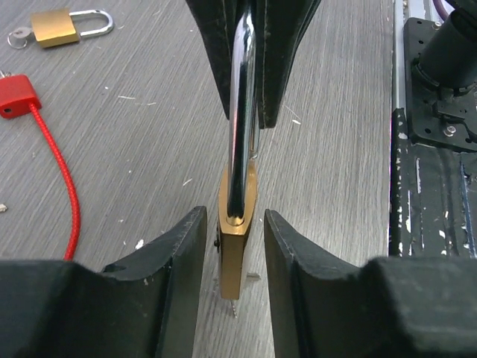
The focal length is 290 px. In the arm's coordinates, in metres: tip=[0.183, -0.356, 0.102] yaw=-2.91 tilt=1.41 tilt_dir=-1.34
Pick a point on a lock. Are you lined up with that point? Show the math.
Lock: pixel (54, 27)
Spot straight below the gripper: (234, 213)
Error right in the image ≈ -0.194 m
Error up in the image ≈ 0.233 m
Image right, in the arm's axes = (cos(yaw), sin(yaw)) = (cos(-2.91), sin(-2.91)) = (-0.973, -0.230)
Image up, in the arm's axes = (-sin(yaw), cos(yaw)) = (0.230, -0.973)
Move = error right × image right + error up × image up = -0.194 × (-0.973, -0.230) + 0.233 × (0.230, -0.973) = (0.242, -0.182) m
Goal = tip + move = (0.183, -0.356) + (0.242, -0.182) = (0.425, -0.538) m
Length of the move = √(0.242² + (-0.182)²) = 0.303 m
Lined up (within 0.02 m)? 0.303 ≥ 0.02, so no
